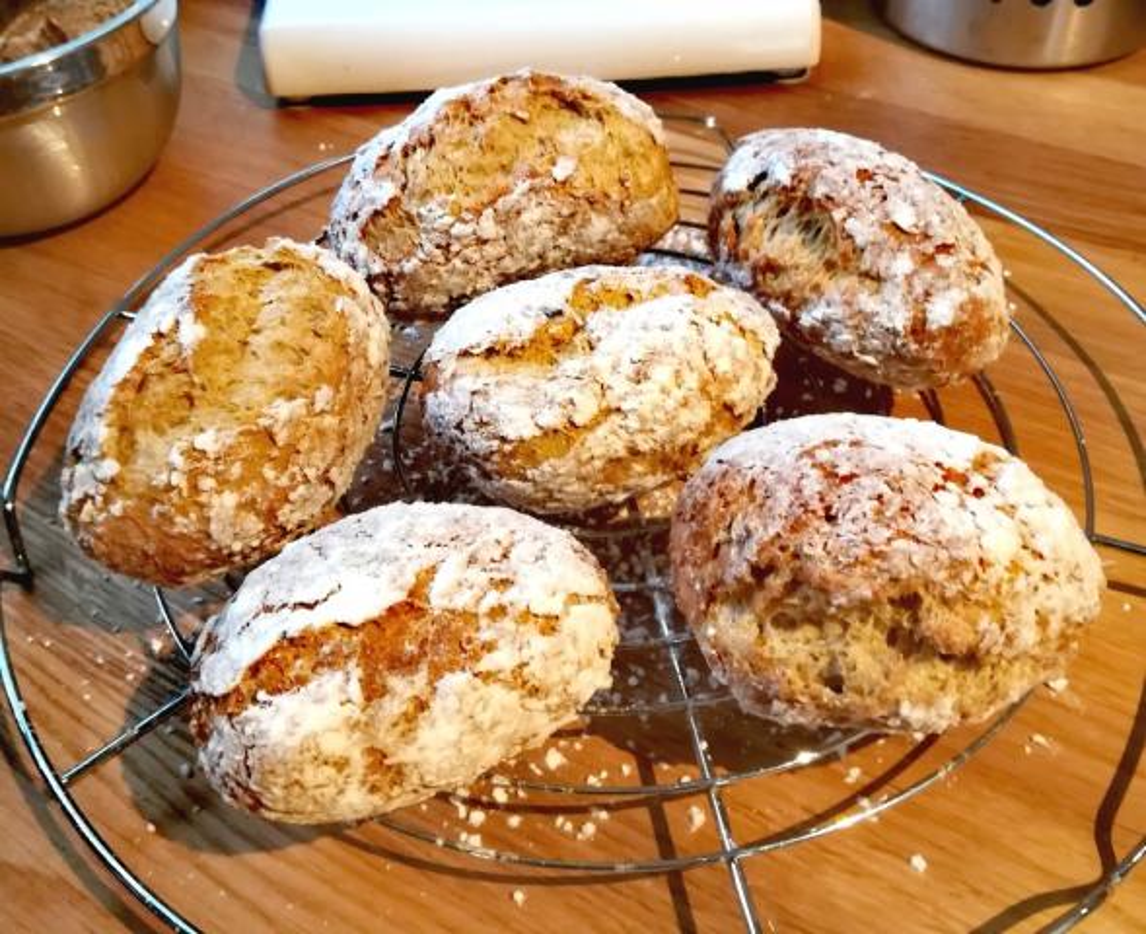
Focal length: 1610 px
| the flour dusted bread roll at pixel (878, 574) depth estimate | 38 cm. |
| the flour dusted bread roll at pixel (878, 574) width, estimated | 8 cm. |
